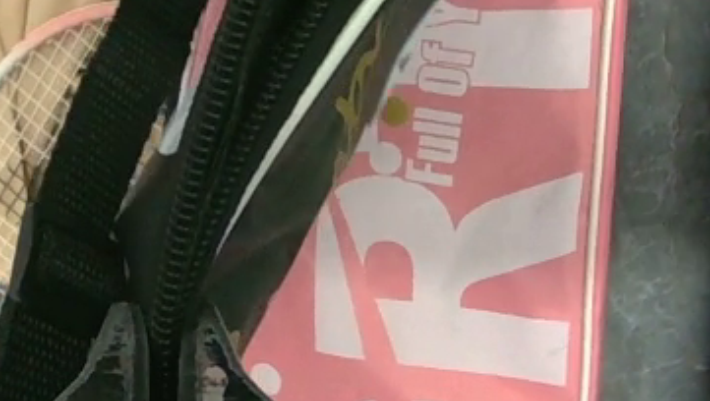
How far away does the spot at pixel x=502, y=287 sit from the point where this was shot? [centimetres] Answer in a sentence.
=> The spot at pixel x=502, y=287 sits 35 cm from the camera.
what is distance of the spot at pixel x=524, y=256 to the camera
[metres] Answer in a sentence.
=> Looking through the camera, the spot at pixel x=524, y=256 is about 0.34 m away.
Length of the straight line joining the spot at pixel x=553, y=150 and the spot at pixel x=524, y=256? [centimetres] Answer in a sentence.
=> A straight line from the spot at pixel x=553, y=150 to the spot at pixel x=524, y=256 would be 4 cm long.
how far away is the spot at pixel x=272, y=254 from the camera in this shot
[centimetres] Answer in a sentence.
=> Seen from the camera, the spot at pixel x=272, y=254 lies at a depth of 17 cm.
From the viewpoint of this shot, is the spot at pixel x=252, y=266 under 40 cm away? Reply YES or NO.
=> YES
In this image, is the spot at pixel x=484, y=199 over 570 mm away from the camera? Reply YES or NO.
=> NO
